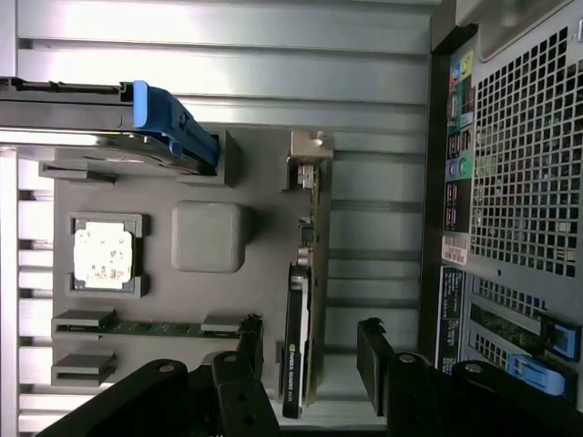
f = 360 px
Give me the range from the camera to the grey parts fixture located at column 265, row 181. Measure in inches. Roughly 11.1 in from the viewpoint.
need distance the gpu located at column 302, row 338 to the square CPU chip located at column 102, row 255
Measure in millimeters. Roughly 165 mm.
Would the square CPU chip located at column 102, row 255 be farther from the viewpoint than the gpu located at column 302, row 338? yes
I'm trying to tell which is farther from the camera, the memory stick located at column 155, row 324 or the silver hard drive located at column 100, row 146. The memory stick lies farther out.
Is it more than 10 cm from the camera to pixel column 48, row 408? yes
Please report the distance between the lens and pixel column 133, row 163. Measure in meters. Close to 0.191 m.
